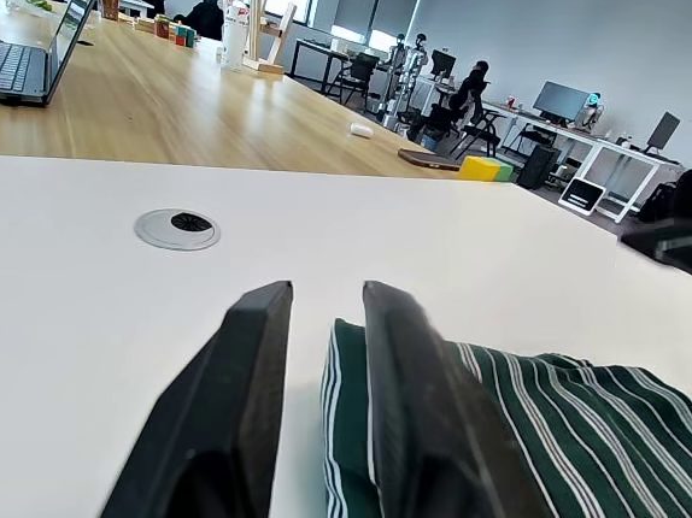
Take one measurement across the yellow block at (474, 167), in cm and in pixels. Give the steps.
Real span ≈ 7.0 cm
Endpoints: (461, 167), (499, 169)
Span in pixels = √((499 − 461)² + (169 − 167)²) = 38 px
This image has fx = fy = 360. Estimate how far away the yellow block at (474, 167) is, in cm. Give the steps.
Depth = focal length × real span / span in pixels = 360 × 7.0 / 38 = 66.3 cm
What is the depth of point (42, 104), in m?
0.41
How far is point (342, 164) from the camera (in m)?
0.54
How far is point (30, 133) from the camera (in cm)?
34.6
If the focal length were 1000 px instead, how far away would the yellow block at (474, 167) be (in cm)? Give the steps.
Depth = focal length × real span / span in pixels = 1000 × 7.0 / 38 = 184.2 cm
